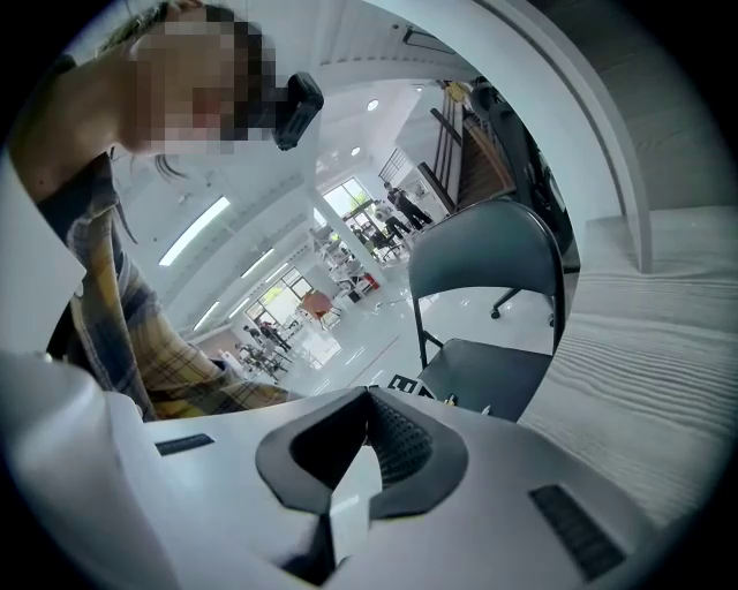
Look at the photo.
Tell me the depth offset from the surface at column 397, row 316 to the surface at column 322, row 234.
Approximately 160 cm
Tell me the depth offset from the surface at column 526, row 346 to the surface at column 435, row 317.
Approximately 84 cm
Depth reading at the surface at column 345, row 258?
Approximately 381 cm
How far away does the surface at column 303, row 191 sit from the point where this was shot?
Approximately 322 cm
